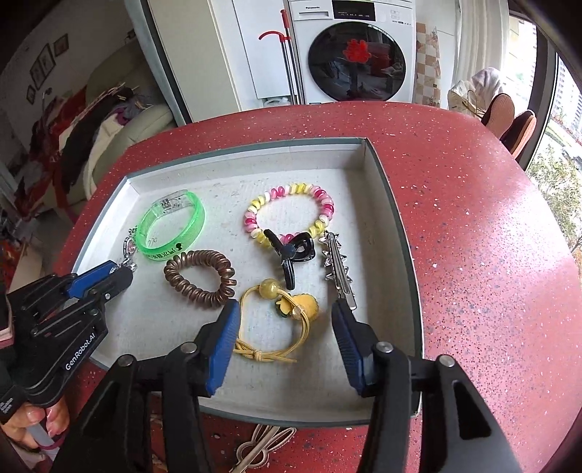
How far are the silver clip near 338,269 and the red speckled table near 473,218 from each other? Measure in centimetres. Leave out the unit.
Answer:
15.1
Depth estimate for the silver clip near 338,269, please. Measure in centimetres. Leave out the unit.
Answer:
14.3
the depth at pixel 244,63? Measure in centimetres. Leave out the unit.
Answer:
84.4
